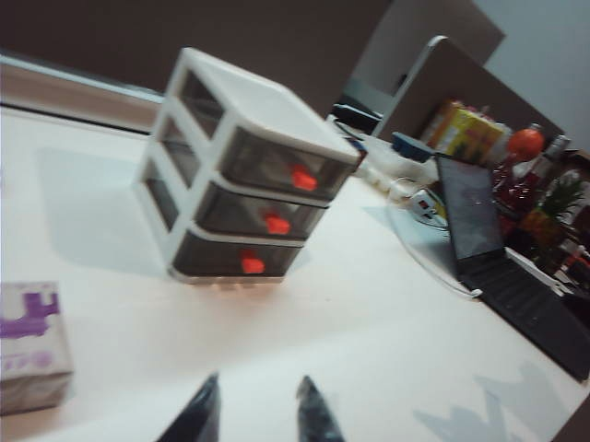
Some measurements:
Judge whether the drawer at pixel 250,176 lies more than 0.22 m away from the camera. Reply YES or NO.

YES

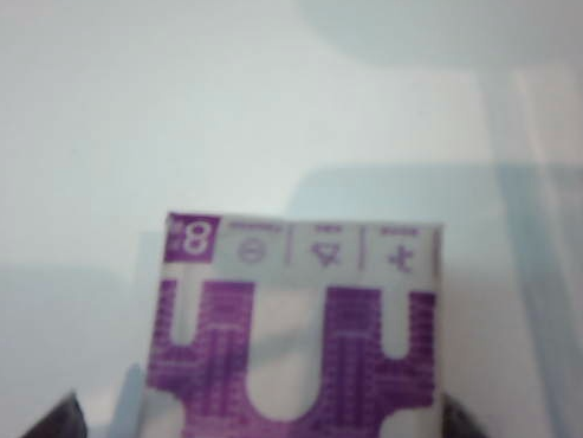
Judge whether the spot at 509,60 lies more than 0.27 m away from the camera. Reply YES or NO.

NO

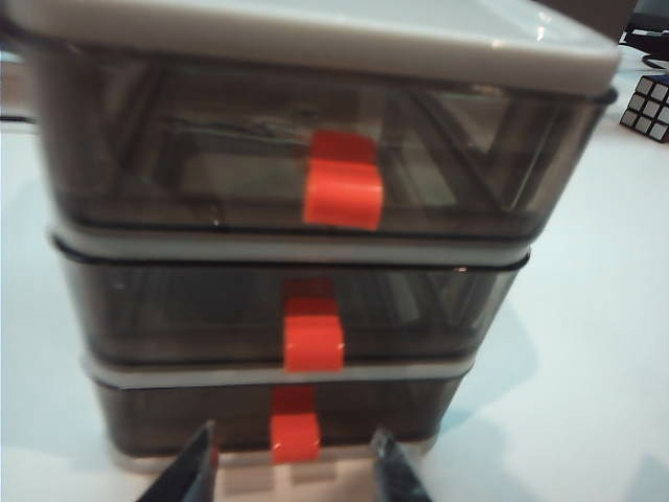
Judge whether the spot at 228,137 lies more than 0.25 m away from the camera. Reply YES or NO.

NO

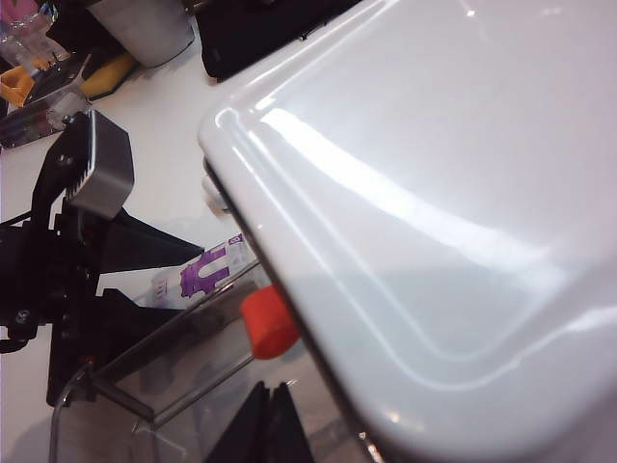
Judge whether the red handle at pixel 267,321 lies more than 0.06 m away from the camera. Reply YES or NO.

YES

